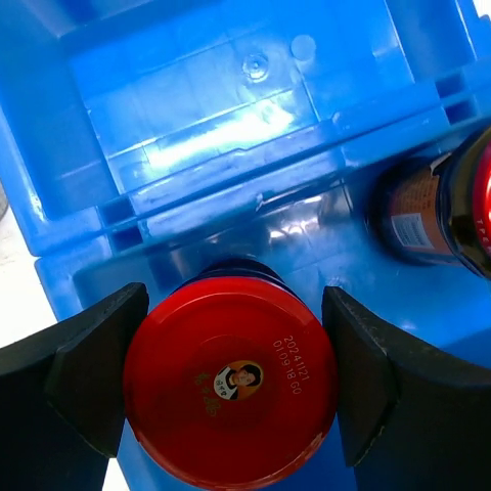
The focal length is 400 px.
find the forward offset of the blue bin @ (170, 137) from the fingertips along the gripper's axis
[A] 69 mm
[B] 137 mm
B
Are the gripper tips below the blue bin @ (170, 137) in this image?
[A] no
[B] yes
B
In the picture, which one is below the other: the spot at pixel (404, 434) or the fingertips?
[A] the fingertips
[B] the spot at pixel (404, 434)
B
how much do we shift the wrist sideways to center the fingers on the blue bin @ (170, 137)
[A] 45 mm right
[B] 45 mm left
B
